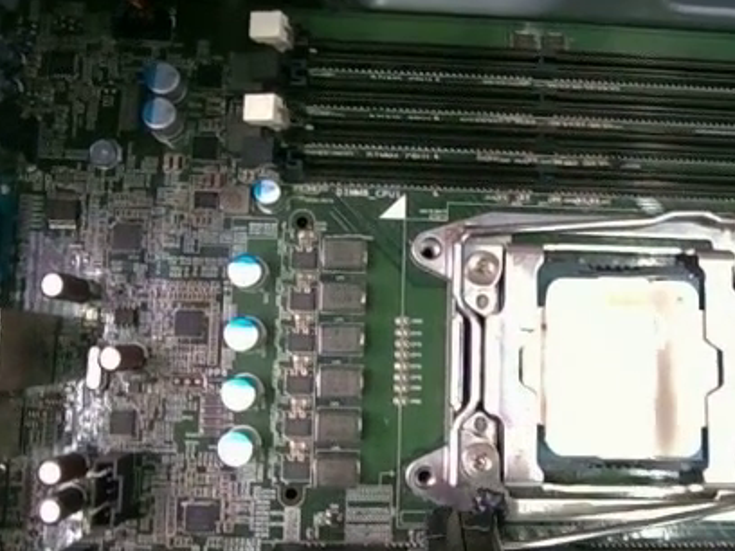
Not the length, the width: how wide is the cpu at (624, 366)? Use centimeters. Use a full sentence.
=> The width across the cpu at (624, 366) works out to 4.4 centimeters.
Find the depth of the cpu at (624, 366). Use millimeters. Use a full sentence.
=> Looking through the camera, the cpu at (624, 366) is about 174 millimeters away.
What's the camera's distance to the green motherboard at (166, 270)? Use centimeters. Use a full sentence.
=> The green motherboard at (166, 270) sits 17.7 centimeters from the camera.
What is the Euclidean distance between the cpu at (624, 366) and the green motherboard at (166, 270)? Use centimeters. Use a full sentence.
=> The estimated distance from the green motherboard at (166, 270) to the cpu at (624, 366) is 11.5 centimeters.
